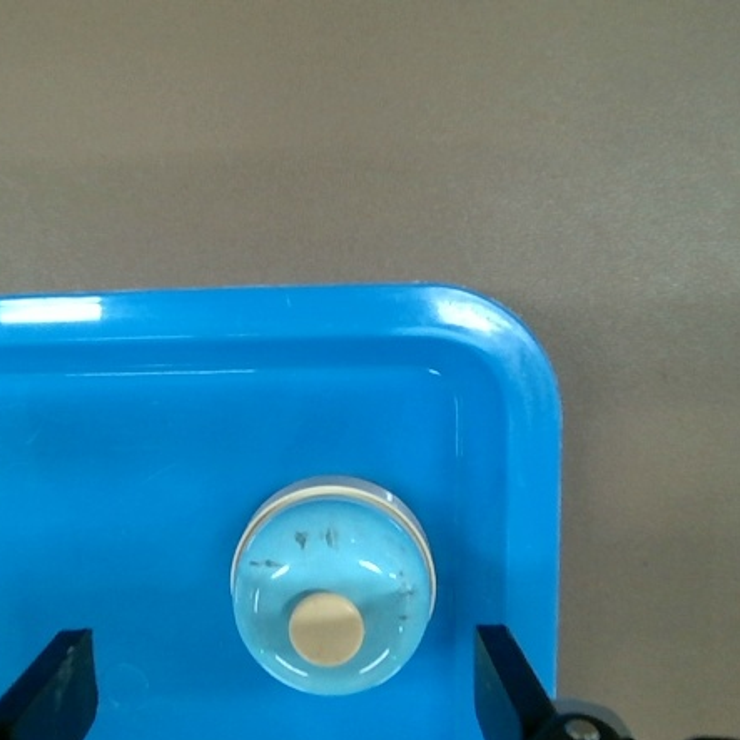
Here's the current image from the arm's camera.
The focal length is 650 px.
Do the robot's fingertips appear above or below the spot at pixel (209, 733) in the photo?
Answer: above
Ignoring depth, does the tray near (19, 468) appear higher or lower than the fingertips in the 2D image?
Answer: higher
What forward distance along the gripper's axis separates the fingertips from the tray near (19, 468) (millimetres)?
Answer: 58
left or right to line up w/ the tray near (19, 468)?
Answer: left
